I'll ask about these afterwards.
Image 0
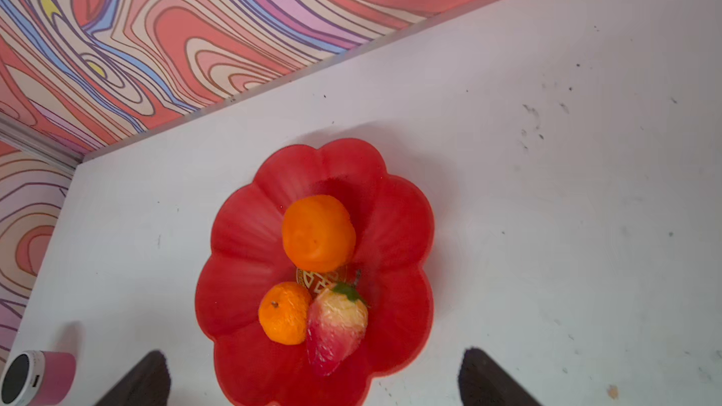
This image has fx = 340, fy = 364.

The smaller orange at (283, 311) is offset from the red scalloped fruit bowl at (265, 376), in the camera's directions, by 1.5 cm to the right, 5.4 cm up and 0.8 cm forward.
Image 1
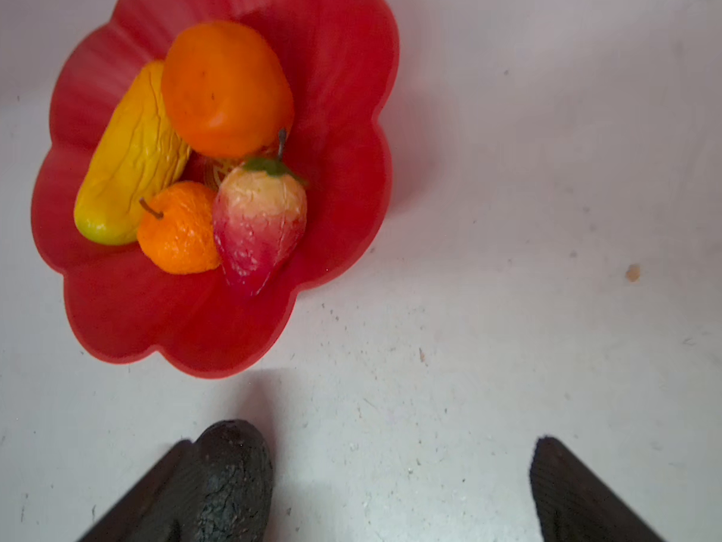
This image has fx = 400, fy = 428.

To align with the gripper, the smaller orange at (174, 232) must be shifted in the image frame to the right.
